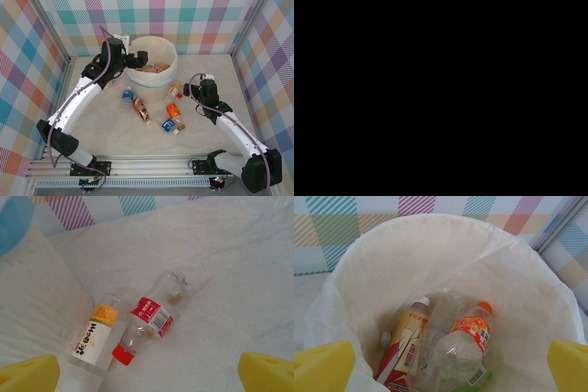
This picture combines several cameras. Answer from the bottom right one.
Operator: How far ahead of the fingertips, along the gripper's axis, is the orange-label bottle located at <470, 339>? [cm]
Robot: The axial distance from the jaws to the orange-label bottle located at <470, 339> is 13.2 cm.
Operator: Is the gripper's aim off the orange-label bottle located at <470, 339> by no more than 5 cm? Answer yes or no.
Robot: no
